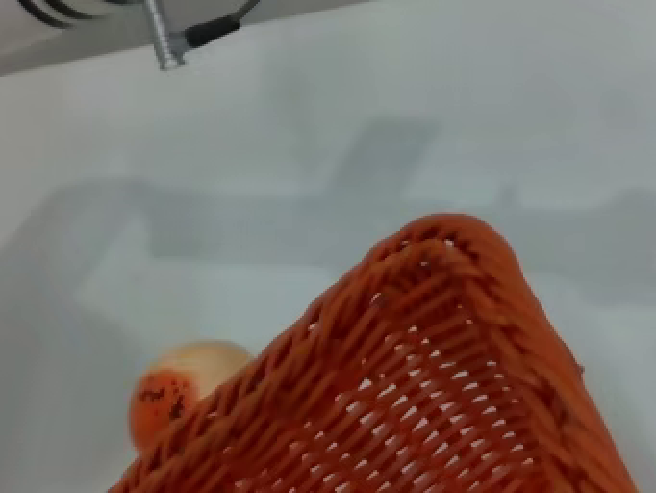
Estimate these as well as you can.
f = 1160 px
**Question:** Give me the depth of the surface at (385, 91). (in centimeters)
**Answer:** 72.9

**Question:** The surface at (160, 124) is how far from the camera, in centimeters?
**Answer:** 75.1

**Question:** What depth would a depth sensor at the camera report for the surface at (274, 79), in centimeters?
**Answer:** 76.9

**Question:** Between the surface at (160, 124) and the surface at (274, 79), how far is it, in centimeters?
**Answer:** 7.9

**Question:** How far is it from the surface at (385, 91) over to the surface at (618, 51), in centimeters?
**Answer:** 14.4

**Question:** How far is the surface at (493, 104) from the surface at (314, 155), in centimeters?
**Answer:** 11.0

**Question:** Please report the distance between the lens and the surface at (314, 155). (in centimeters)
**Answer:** 68.6

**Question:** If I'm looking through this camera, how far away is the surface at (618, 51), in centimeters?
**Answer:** 71.2

